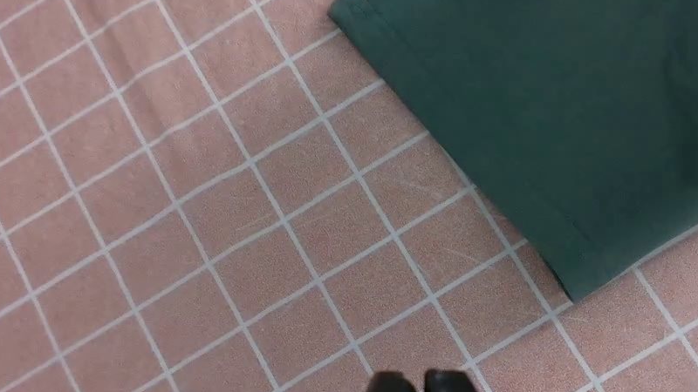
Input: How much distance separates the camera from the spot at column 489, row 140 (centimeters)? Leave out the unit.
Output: 41.3
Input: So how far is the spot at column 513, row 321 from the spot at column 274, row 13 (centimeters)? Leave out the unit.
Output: 22.2
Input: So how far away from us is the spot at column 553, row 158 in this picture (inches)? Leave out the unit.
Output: 15.8
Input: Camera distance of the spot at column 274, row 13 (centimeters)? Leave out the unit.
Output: 46.4
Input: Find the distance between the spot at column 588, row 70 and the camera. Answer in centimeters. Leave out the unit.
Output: 40.5
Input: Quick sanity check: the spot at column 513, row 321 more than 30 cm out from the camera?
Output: Yes
